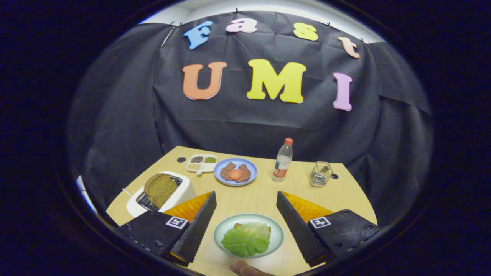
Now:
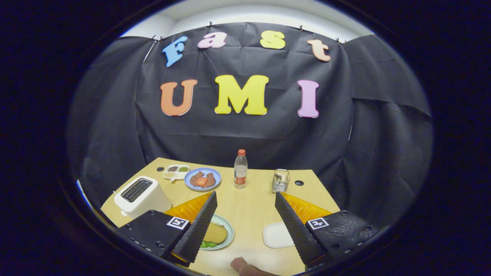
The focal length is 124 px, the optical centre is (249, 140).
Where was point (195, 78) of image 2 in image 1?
[224, 61]
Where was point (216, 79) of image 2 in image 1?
[249, 63]
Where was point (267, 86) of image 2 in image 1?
[304, 75]
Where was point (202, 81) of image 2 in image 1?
[232, 63]
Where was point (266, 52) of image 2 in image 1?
[300, 42]
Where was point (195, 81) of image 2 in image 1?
[225, 64]
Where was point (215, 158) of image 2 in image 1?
[244, 147]
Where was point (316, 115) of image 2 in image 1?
[349, 108]
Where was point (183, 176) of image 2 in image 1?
[212, 169]
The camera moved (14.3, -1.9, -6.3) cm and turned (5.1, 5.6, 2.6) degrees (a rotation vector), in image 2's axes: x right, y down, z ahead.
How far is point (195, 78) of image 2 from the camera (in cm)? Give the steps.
Match in image 1: (224, 61)
Lens distortion: too large to triangulate
Estimated depth ~ 74.3 cm
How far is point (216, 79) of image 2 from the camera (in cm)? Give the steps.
Match in image 1: (249, 63)
Lens distortion: too large to triangulate
Estimated depth ~ 75.0 cm
